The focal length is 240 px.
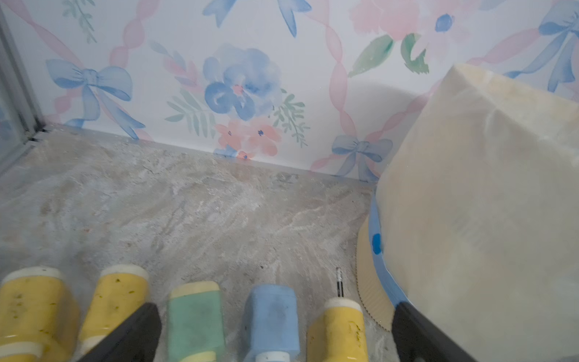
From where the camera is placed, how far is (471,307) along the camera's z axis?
0.26m

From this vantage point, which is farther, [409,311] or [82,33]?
[82,33]

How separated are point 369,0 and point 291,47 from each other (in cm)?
14.1

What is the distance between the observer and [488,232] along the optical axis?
0.22 meters

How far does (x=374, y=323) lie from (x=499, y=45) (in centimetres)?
50.4

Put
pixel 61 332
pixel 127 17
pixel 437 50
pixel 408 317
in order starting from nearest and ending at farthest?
pixel 408 317
pixel 61 332
pixel 127 17
pixel 437 50

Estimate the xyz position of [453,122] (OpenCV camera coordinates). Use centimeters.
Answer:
(15.7, -5.4, 24.3)

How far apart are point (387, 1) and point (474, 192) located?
0.33 metres

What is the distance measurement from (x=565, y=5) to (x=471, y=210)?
0.47 metres

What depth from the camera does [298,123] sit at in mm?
526

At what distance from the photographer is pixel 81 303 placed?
282 mm

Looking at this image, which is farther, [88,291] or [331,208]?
[331,208]

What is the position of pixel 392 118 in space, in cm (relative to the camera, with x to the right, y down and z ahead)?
(22.1, -12.8, 53.7)

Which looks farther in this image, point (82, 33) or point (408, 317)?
point (82, 33)

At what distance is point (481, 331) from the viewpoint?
264 millimetres

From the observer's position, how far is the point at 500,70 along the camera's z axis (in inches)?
19.21

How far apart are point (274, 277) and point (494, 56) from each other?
1.789ft

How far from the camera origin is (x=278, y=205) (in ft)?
1.58

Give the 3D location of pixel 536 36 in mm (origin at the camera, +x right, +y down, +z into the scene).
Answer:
(437, -242, 452)

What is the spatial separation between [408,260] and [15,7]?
2.180 ft

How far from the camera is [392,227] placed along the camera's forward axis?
32.8 centimetres

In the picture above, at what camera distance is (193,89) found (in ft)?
1.50

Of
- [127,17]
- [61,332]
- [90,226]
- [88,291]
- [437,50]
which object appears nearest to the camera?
[61,332]
